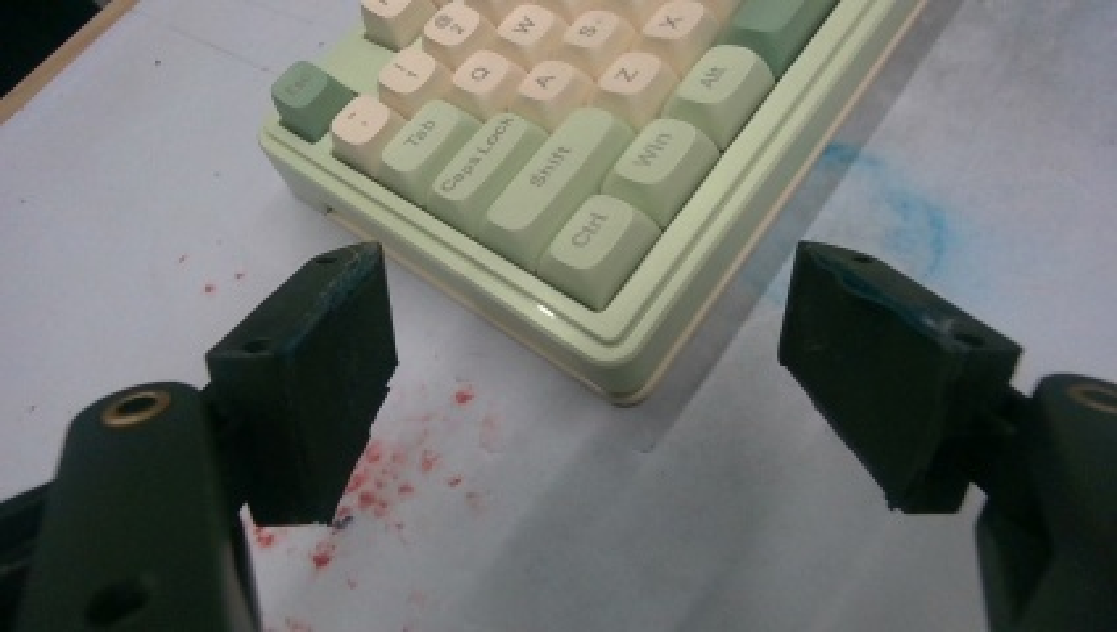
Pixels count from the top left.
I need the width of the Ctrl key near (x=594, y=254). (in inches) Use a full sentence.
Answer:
A grasp on the Ctrl key near (x=594, y=254) requires a jaw opening of about 0.9 inches.
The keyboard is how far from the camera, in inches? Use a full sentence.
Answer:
The camera sees the keyboard at a depth of 5.2 inches.
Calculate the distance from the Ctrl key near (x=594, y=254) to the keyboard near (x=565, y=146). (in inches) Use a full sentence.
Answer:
Measured point to point, the Ctrl key near (x=594, y=254) and the keyboard near (x=565, y=146) are 1.2 inches apart.
